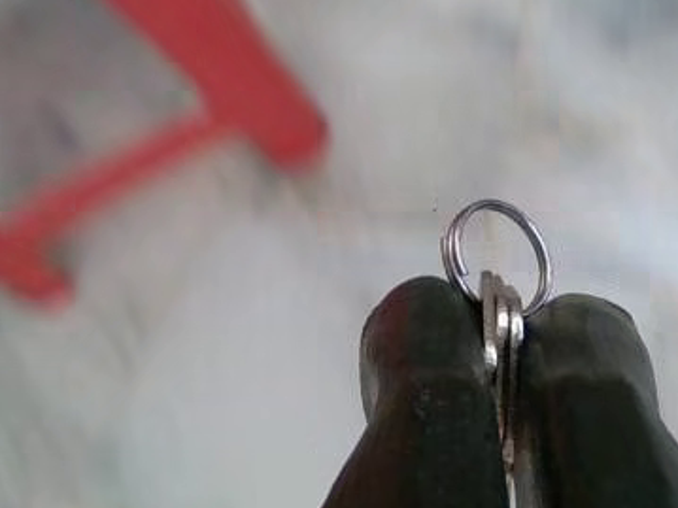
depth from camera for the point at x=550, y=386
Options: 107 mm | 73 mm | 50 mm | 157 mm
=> 73 mm
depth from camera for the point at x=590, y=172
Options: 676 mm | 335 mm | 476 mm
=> 676 mm
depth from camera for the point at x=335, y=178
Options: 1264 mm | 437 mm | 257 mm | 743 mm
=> 743 mm
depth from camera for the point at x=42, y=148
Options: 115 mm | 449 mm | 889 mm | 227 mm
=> 889 mm
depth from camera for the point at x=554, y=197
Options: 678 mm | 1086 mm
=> 678 mm
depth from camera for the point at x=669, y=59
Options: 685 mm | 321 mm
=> 685 mm
